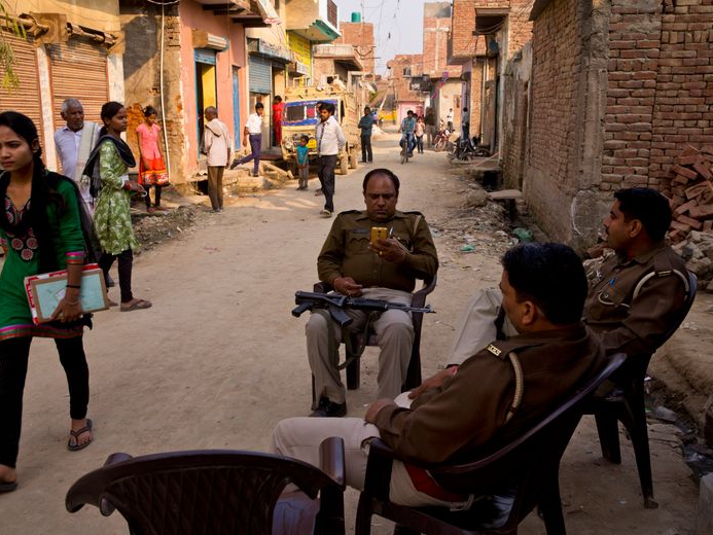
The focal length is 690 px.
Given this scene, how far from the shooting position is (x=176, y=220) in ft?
35.6

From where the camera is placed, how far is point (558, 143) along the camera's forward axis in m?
9.23

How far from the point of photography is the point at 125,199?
232 inches

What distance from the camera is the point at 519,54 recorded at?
50.9ft

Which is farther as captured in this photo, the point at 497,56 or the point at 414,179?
the point at 497,56

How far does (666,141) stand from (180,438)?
609 cm

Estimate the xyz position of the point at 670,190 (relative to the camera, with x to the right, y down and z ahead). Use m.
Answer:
(3.40, -0.83, 7.46)

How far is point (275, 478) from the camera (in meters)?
1.61

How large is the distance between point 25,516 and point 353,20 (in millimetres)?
60596

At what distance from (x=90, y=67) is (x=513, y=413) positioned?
1137cm

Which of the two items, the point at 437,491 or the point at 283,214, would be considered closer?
the point at 437,491

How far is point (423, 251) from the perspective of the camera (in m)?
4.12

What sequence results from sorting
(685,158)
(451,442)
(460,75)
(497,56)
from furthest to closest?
(460,75), (497,56), (685,158), (451,442)

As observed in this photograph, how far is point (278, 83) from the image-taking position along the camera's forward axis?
2418 cm

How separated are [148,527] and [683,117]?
7.28 meters

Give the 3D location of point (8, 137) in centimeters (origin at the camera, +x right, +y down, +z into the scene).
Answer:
(-153, -57, 300)

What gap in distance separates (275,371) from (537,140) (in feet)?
25.7

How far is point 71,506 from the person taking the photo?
161 centimetres

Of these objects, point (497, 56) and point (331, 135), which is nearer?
point (331, 135)

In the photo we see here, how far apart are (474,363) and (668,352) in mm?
3337

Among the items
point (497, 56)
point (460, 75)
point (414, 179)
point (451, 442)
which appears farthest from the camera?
point (460, 75)

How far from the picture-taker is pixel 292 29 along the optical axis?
2592cm

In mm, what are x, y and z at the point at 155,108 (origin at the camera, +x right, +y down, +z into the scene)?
(-4128, -3270, 14076)
